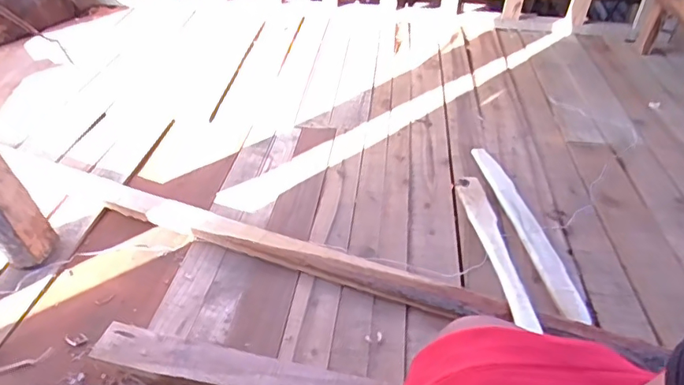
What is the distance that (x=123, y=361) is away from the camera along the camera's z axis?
0.663 meters

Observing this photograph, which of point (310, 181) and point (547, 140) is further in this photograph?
point (547, 140)

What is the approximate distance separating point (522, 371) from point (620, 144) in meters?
0.901

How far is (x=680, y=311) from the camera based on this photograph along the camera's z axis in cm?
75.5

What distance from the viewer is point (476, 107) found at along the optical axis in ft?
4.267

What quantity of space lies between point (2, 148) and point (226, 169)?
1.597ft

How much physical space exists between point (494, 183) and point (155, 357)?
68.7cm

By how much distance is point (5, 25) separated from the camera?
1.623 meters

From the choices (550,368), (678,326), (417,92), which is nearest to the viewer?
(550,368)

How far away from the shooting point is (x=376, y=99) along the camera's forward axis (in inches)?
51.15

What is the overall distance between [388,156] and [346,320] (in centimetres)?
46.3

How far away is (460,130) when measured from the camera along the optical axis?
3.864 feet

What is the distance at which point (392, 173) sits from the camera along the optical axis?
104.6 centimetres

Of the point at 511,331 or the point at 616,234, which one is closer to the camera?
the point at 511,331

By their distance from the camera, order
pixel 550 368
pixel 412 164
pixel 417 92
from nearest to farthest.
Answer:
pixel 550 368
pixel 412 164
pixel 417 92

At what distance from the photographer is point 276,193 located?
40.33 inches

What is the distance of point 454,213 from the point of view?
0.937 m

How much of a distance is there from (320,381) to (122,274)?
15.98 inches

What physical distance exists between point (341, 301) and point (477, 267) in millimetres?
231

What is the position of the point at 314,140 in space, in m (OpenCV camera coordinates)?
(-0.062, -0.118, 1.165)

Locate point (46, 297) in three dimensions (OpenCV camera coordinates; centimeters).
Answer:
(-47.6, 16.8, 82.2)

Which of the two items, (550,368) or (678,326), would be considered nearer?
(550,368)

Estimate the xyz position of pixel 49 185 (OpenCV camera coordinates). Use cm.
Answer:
(-59.4, -1.5, 103.6)
